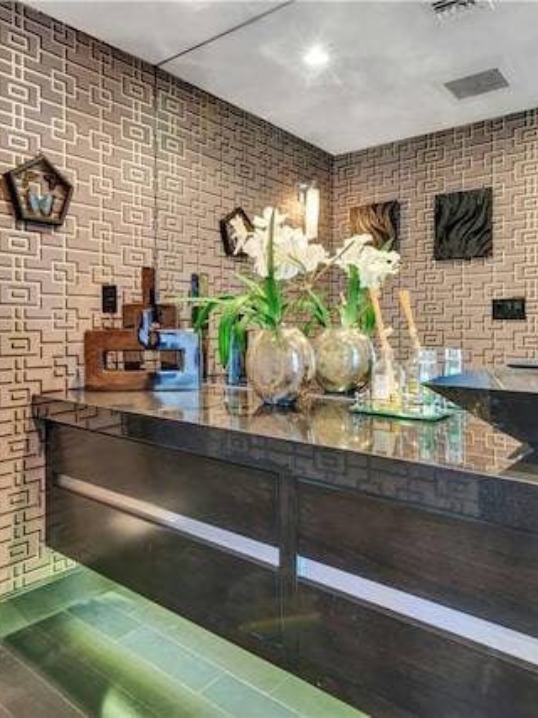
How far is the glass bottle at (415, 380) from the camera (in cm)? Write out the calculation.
Endpoints: (422, 348), (421, 413)
Physical size ~ 18.2 cm
Size in the image = sqrt((422 - 421)**2 + (413 - 348)**2) = 65 px
Focal length ~ 520 px
Depth = focal length * physical size / size in the image = 520 * 18.2 / 65 = 145.6 cm
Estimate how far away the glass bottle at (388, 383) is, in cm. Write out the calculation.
Endpoints: (386, 348), (385, 409)
Physical size ~ 17.7 cm
Size in the image = sqrt((386 - 385)**2 + (409 - 348)**2) = 61 px
Depth = focal length * physical size / size in the image = 520 * 17.7 / 61 = 150.9 cm
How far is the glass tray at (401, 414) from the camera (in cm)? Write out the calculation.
Endpoints: (350, 411), (451, 416)
Physical size ~ 27.3 cm
Size in the image = sqrt((451 - 350)**2 + (416 - 411)**2) = 101 px
Depth = focal length * physical size / size in the image = 520 * 27.3 / 101 = 140.6 cm
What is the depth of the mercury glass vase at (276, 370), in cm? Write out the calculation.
Endpoints: (280, 326), (280, 405)
Physical size ~ 24.0 cm
Size in the image = 405 - 326 = 79 px
Depth = focal length * physical size / size in the image = 520 * 24.0 / 79 = 158.0 cm
